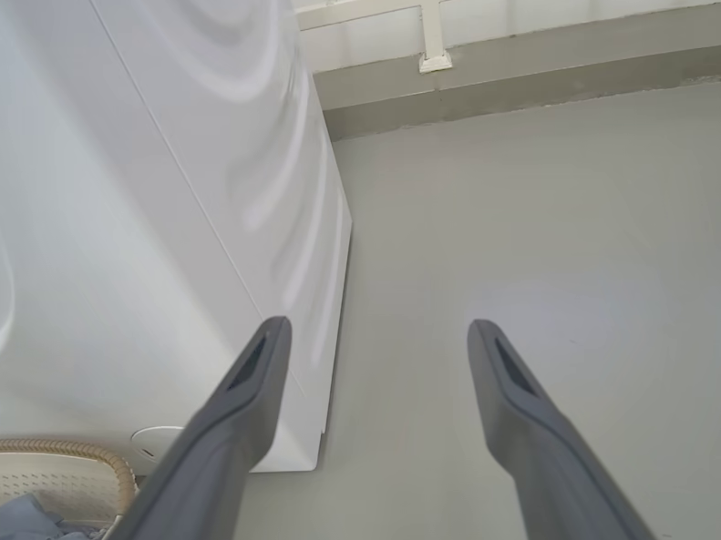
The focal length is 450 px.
Does the camera see the low grey kerb at <603, 67> from a shorter distance than point <660, 352>?
Options: No | Yes
No

Which is farther from the spot the photo was taken from, point <345, 229> or point <436, 163>?
Options: point <436, 163> | point <345, 229>
point <436, 163>

Distance of point <424, 148> from the lens?
Options: 0.395 m | 0.862 m
0.862 m

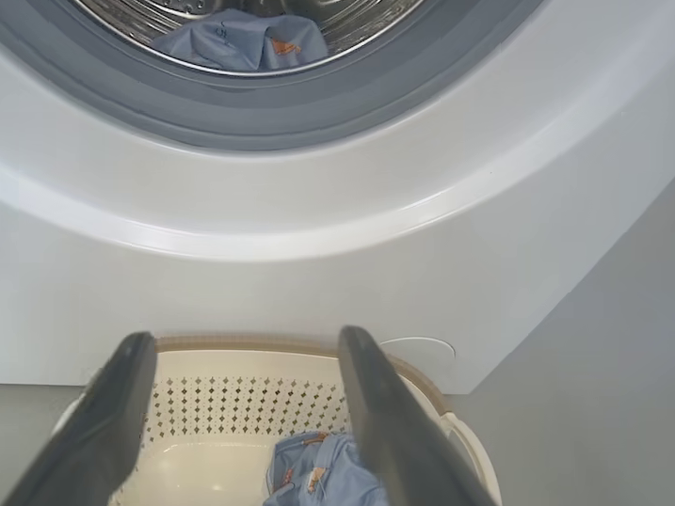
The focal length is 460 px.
Does the camera see point <187, 361> from a shorter distance than point <619, 68>?
Options: Yes | No
No

Which is farther from the spot the photo was taken from, point <60, 31> or point <313, 323>?
Options: point <60, 31> | point <313, 323>
point <313, 323>

Distance of point <351, 256> from the lens?
Options: 0.334 m | 0.125 m | 0.204 m
0.334 m

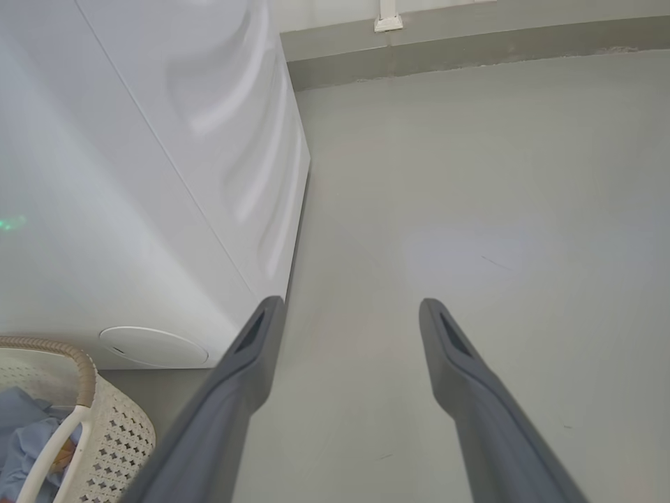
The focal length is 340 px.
Does the camera see the round cap at <151, 344> from a shorter distance than the grey skirting at <521, 42>?
Options: No | Yes
Yes

Which is farther from the spot the photo was taken from, point <4, 109> or point <622, 98>?
Options: point <622, 98> | point <4, 109>
point <622, 98>

Distance of point <93, 30> from the lens?
Options: 0.276 m | 0.166 m
0.166 m

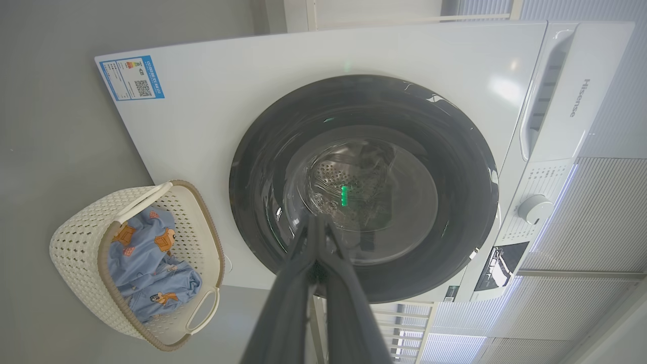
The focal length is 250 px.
Does the camera see point <90, 305> from a shorter distance than the dial at <535, 208>?
Options: Yes | No
Yes

Which is farther from the spot the photo was taken from, point <63, 110> or point <529, 190>?
Options: point <529, 190> | point <63, 110>
point <529, 190>

Distance of point <277, 204> from the lens?
Options: 0.274 m | 0.471 m | 0.810 m | 1.394 m
0.471 m

